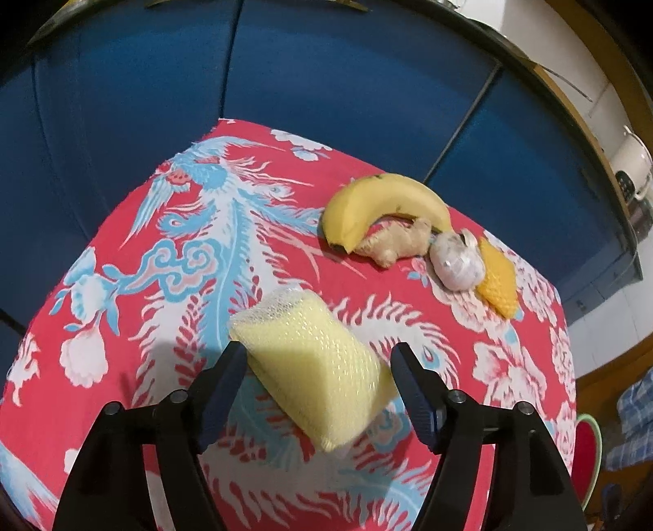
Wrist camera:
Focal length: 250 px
Is the pale yellow sponge at (314, 364) more distant from the camera than 60 mm? (Y/N)
Answer:
Y.
The point at (444, 422) and the point at (316, 245): which is further from the camera?
Answer:
The point at (316, 245).
Depth order question: does the point at (347, 380) come after the point at (260, 276) going away from the camera? (Y/N)
Answer:
N.
